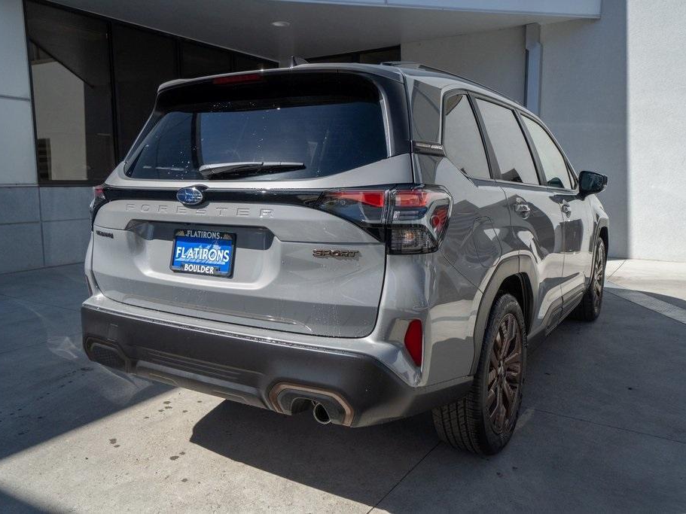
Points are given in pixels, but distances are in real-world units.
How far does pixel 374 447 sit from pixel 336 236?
1381 millimetres

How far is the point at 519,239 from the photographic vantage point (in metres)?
3.00

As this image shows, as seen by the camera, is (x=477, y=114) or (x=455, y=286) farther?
(x=477, y=114)

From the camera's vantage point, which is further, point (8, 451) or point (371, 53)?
point (371, 53)

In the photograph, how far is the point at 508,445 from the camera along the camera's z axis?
10.0ft

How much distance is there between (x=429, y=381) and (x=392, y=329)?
30 centimetres

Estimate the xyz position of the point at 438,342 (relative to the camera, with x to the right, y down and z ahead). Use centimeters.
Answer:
(37, 34, 228)

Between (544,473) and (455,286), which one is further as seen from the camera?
(544,473)

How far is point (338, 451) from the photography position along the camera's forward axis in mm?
2999

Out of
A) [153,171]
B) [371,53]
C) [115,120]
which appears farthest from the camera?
[371,53]

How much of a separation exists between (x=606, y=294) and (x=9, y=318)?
6.41 meters

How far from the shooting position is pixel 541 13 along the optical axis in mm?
9181

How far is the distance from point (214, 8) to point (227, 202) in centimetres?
753

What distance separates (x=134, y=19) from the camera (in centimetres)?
949

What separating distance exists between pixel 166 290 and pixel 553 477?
1.99 metres

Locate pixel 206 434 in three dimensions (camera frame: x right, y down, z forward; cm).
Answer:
(-74, 97, 319)

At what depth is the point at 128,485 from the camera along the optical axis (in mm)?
2697

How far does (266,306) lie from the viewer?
2.33 metres

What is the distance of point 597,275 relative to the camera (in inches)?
215

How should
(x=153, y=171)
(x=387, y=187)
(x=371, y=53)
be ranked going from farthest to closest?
(x=371, y=53), (x=153, y=171), (x=387, y=187)

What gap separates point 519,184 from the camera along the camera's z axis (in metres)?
3.23

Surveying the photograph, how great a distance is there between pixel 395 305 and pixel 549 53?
935cm

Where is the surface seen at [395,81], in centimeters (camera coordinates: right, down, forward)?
(22, -72, 239)
